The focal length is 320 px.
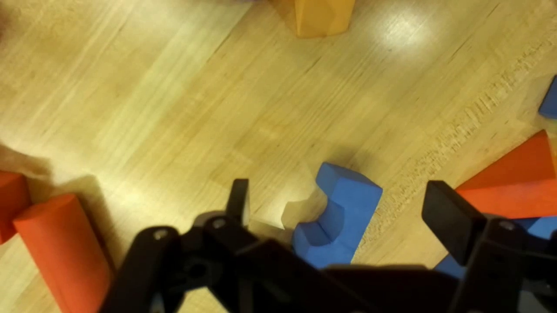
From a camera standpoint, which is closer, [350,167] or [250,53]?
[250,53]

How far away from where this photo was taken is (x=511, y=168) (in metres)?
0.274

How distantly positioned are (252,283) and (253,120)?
16.7 cm

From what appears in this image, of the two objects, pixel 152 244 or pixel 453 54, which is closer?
pixel 152 244

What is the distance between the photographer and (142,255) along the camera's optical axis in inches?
3.74

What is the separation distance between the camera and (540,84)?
0.279 m

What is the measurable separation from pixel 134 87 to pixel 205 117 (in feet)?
0.169

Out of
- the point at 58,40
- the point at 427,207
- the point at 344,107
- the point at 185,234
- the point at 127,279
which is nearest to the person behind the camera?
the point at 127,279

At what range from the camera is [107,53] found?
0.212 metres

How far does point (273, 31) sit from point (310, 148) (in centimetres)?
9.4

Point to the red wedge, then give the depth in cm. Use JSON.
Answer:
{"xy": [509, 187], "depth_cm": 26.1}

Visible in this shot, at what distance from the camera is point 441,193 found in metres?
0.144

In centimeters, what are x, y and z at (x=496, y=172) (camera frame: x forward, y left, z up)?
(28.0, -19.0, -1.3)

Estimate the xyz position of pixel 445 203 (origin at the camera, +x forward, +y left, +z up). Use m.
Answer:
(0.141, -0.073, -0.020)

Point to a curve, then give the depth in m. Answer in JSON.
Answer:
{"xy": [353, 213], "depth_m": 0.236}

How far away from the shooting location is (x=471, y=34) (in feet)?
0.840

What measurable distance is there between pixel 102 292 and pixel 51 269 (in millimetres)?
38

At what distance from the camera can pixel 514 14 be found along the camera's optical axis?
257 millimetres

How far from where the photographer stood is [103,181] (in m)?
0.236

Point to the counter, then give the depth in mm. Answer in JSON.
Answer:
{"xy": [174, 109], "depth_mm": 230}
